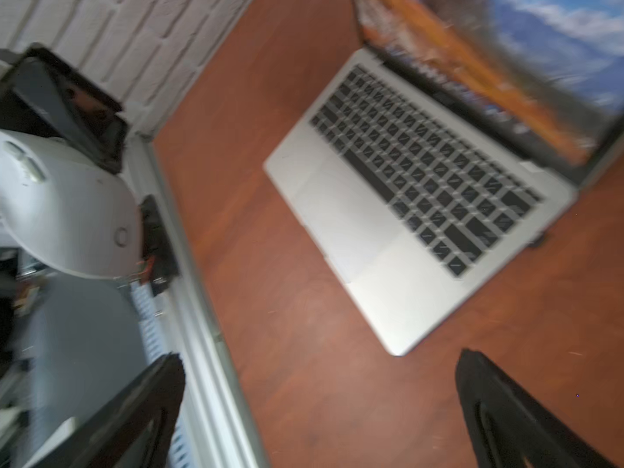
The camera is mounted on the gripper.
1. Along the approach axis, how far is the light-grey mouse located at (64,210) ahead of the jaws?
8.7 centimeters along the approach axis.
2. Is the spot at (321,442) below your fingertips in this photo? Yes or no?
Yes.
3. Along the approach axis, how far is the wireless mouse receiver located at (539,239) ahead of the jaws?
15.7 centimeters along the approach axis.
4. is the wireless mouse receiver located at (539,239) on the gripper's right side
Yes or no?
Yes.
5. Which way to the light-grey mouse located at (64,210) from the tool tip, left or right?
left
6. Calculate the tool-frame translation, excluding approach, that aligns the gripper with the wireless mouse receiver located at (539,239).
Move the gripper 19.1 centimeters right and 5.3 centimeters down.
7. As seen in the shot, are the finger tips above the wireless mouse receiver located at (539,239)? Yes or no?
No.
